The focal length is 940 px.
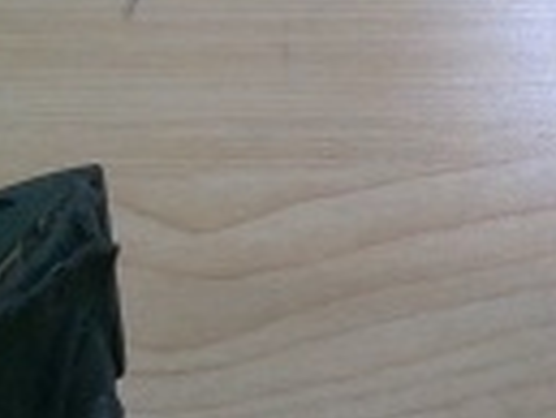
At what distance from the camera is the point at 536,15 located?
0.21 meters

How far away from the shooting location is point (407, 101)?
19.0cm

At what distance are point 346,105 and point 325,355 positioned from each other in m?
0.06

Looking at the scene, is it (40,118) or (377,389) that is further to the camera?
(40,118)

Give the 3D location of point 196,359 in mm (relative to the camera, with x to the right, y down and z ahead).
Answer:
(-12, 23, 150)

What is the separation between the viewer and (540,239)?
16.1 centimetres

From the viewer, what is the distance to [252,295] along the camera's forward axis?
0.520 ft

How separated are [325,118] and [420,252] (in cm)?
4.0

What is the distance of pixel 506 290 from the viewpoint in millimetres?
154

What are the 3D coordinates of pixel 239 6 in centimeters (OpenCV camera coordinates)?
(-0.8, -4.6, 21.8)

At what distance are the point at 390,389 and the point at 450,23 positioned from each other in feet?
0.32

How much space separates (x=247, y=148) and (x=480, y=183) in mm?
45

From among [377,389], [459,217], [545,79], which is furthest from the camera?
[545,79]

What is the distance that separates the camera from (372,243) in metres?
0.16

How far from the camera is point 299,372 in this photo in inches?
5.77

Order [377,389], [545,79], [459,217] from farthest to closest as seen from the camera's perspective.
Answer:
1. [545,79]
2. [459,217]
3. [377,389]

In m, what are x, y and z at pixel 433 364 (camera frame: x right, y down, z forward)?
(0.025, 0.024, 0.145)

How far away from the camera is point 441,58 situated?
0.20 m

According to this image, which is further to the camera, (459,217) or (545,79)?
(545,79)

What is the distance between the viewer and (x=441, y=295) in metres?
0.15

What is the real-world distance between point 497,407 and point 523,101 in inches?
2.91

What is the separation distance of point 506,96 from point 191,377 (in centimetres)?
8.7
